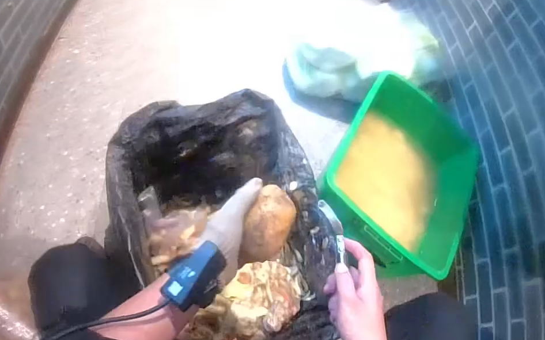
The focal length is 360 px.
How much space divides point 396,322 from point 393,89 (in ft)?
2.375

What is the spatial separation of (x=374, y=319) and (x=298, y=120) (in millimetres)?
913

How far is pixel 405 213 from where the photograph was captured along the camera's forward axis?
959mm

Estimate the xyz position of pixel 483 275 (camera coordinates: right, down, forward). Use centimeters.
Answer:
(62.8, 29.0, 87.7)

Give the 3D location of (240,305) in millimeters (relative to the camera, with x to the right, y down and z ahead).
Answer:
(-67, 284, 705)

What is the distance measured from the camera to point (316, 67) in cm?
104.5

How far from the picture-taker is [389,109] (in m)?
1.043

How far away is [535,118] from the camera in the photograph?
0.775 m

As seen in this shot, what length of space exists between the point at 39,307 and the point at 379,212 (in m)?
0.841

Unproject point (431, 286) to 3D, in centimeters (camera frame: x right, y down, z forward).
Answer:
(49.6, 34.5, 97.4)

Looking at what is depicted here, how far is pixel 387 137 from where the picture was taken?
1.062 m

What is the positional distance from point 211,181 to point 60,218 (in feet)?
1.341

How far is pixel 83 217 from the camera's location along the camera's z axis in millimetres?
799

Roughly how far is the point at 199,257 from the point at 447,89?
112.7 cm

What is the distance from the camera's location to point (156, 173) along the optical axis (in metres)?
0.707

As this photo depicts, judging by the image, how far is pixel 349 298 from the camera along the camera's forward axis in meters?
0.362

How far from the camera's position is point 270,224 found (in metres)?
0.420
